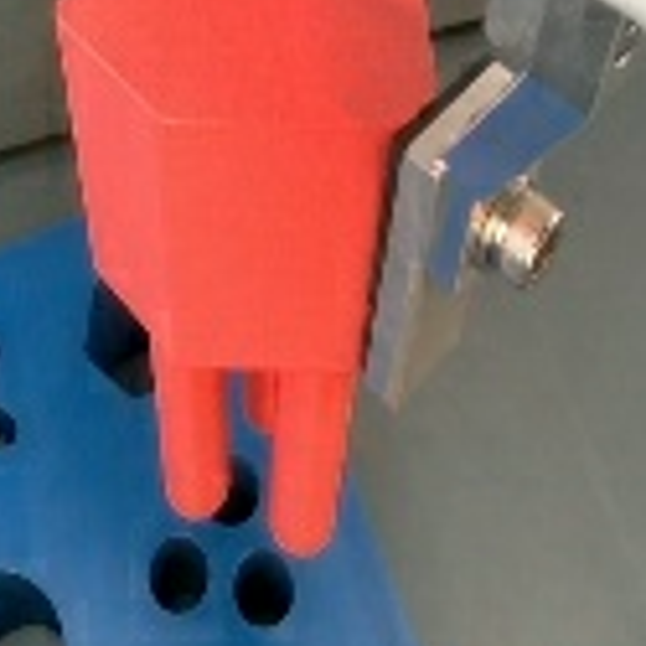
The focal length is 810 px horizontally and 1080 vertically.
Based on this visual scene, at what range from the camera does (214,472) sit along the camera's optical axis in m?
0.178

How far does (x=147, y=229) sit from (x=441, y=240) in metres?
0.050

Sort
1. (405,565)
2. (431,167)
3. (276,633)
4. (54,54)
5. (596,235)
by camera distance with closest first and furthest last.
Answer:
(431,167)
(276,633)
(405,565)
(54,54)
(596,235)

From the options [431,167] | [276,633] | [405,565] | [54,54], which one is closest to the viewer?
[431,167]

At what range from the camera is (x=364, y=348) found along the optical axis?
0.146m

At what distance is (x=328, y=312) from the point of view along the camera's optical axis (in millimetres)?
143

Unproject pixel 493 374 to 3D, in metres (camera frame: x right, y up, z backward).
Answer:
(0.069, -0.016, -0.341)

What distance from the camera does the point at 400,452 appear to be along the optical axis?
1.060ft

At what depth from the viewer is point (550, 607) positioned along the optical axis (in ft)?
1.003

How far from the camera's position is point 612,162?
392mm

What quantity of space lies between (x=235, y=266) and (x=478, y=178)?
45 millimetres

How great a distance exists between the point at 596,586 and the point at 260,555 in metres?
0.137

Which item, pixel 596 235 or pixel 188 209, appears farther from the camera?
pixel 596 235

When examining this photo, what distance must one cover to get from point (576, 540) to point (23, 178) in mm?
258

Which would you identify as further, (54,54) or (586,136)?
(586,136)

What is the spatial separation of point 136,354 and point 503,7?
0.234 metres

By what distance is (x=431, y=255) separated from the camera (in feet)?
0.399

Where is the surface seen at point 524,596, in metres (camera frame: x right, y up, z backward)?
(0.075, -0.077, -0.306)

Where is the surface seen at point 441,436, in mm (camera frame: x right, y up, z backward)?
(47, -34, -328)

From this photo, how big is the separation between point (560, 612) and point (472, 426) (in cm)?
6.2

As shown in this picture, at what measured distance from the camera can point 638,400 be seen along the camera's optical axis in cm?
34.4

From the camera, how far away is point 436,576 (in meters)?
0.305

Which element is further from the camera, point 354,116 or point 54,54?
point 54,54
